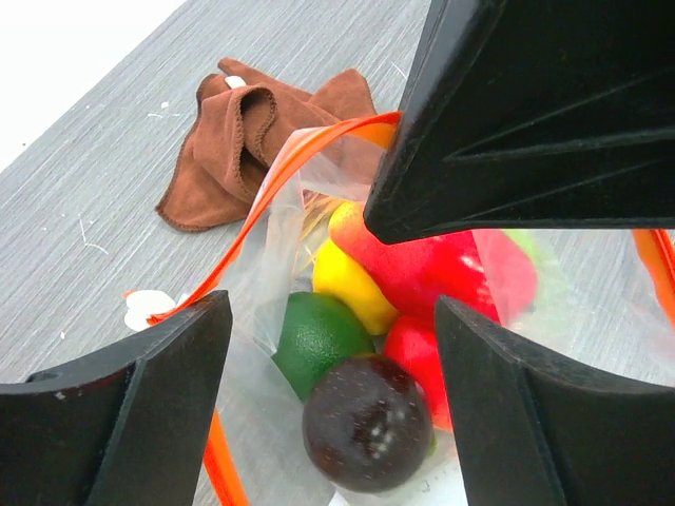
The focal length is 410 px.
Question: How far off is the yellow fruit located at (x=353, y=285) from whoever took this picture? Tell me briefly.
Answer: About 25.8 cm from the camera.

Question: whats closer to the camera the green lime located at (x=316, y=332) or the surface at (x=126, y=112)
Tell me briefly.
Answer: The green lime located at (x=316, y=332) is closest.

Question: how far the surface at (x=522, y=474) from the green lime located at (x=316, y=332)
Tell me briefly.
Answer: My estimate is 17.1 cm.

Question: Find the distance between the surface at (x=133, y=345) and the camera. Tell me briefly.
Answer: That's 9.4 cm.

